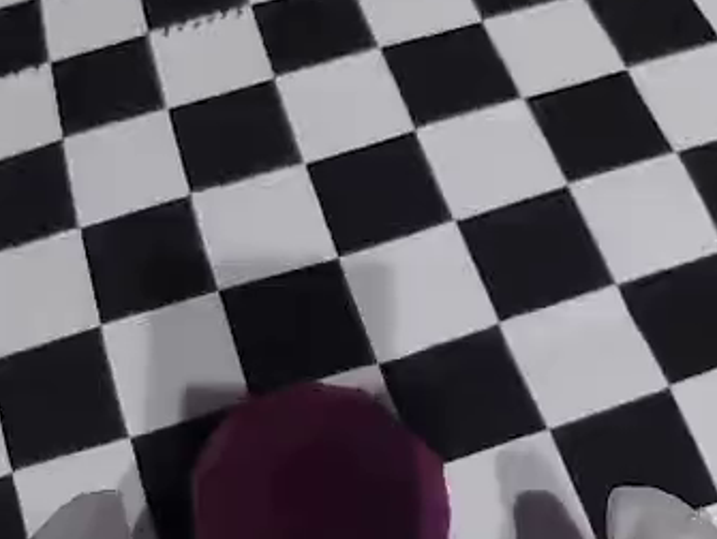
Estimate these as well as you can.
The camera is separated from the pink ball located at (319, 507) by 141 mm.
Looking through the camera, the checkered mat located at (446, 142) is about 202 mm away.
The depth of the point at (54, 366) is 184 mm.
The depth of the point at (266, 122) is 207 mm.
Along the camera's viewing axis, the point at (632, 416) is 174 mm out.
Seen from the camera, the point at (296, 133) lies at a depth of 205 mm.
